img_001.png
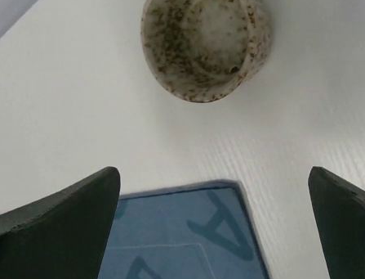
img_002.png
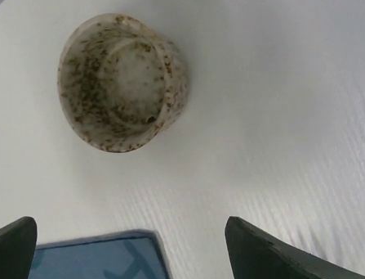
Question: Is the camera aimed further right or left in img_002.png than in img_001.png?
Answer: Right

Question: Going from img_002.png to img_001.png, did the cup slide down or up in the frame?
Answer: Up

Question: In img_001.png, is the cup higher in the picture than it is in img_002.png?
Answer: Yes

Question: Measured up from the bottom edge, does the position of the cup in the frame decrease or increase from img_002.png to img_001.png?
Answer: Increase

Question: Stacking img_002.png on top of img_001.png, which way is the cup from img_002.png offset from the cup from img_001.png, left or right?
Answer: Left

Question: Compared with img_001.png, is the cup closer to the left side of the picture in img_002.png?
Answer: Yes

